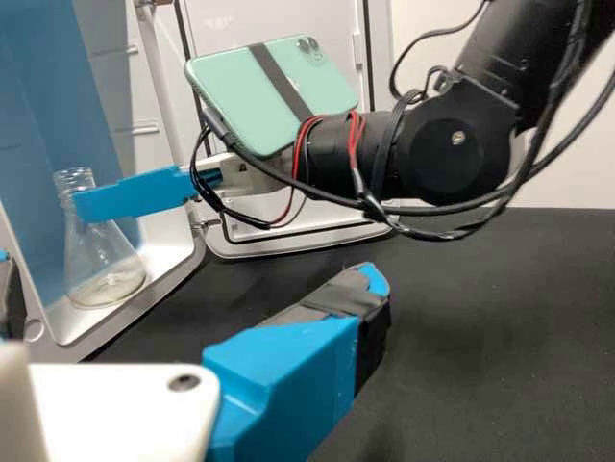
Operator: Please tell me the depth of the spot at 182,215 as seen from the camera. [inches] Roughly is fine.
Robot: 22 in
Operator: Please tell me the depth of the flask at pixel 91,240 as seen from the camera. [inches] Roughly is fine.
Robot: 17 in
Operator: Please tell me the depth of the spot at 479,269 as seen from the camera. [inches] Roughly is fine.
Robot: 19 in
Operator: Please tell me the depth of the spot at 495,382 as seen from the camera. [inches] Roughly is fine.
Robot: 13 in
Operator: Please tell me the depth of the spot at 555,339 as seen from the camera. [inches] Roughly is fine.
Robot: 14 in
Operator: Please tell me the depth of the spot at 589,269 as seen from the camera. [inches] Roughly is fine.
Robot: 18 in
